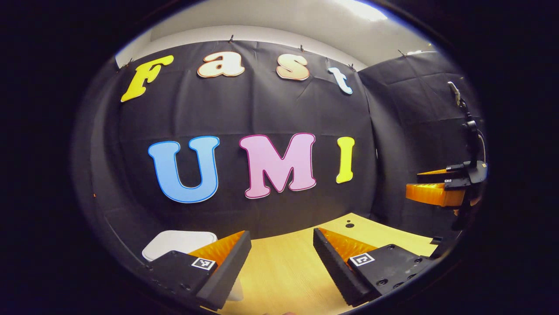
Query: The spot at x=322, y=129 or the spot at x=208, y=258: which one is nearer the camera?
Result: The nearer one is the spot at x=208, y=258.
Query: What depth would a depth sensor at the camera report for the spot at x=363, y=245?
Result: It's roughly 8.2 centimeters from the lens.
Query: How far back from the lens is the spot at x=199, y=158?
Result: Depth: 50.4 centimeters.
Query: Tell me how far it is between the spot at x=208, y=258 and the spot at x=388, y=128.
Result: It comes to 104.1 centimeters.
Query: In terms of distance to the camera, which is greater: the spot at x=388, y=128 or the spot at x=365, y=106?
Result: Farther: the spot at x=365, y=106
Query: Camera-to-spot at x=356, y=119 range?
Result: It's about 78.2 centimeters away.
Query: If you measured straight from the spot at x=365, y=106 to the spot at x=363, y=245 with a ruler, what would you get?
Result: The distance is about 108.9 centimeters.
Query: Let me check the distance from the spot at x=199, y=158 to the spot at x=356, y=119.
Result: approx 92.4 centimeters
